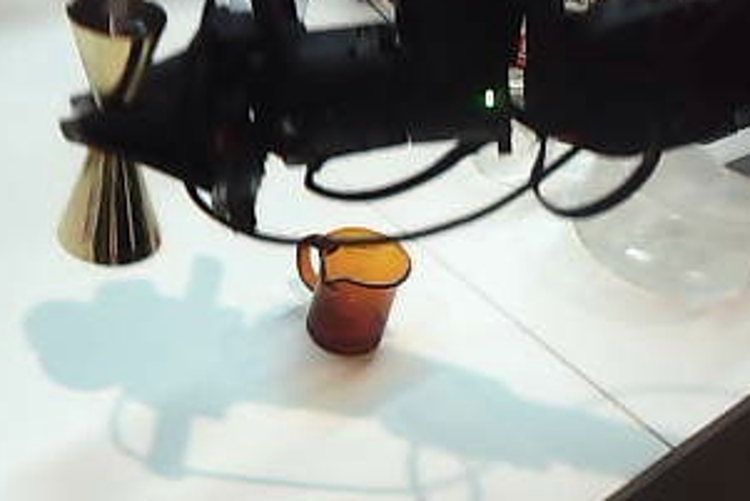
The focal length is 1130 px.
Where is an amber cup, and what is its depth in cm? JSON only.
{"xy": [352, 267], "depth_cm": 69.3}
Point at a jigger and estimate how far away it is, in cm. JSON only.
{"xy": [108, 223], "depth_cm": 55.0}
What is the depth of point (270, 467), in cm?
63.7
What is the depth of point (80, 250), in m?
0.56
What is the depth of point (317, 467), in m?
0.65
